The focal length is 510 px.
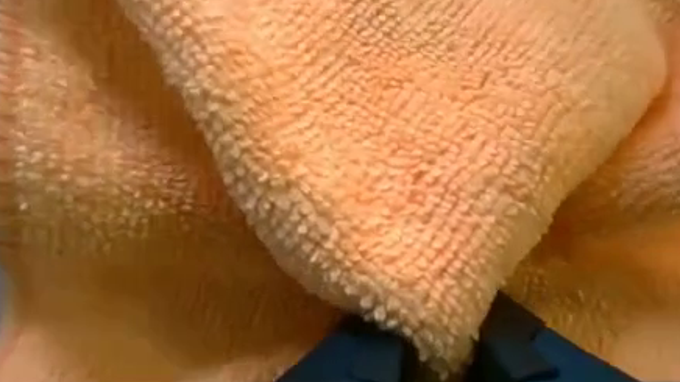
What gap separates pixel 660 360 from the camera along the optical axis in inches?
4.03

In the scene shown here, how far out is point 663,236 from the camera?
0.334 feet

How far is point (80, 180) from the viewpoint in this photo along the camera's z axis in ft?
0.306

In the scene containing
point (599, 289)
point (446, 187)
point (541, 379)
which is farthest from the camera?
point (599, 289)

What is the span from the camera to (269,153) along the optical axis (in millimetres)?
84

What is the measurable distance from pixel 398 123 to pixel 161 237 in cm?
4.9

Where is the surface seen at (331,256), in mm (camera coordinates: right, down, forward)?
(-1, 10, 79)

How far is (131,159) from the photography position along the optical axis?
0.095m

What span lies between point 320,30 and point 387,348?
58mm

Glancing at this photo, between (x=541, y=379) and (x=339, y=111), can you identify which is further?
(x=339, y=111)

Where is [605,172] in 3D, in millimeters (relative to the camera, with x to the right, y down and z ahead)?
(51, -4, 94)

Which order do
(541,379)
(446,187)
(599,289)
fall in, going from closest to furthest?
(541,379), (446,187), (599,289)

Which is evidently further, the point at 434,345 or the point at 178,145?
the point at 178,145

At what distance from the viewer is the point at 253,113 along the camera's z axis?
0.086 m

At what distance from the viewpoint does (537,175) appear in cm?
8.4

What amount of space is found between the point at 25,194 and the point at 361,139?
0.060 metres

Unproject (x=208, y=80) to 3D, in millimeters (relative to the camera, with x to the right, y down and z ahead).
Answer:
(-21, -18, 86)

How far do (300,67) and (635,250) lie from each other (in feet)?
0.257

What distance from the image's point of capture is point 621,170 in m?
0.093

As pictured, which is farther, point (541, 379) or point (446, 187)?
point (446, 187)

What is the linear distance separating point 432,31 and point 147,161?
0.058 m

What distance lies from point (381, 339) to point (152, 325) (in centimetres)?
5.6

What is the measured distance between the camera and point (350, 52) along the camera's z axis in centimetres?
9.3
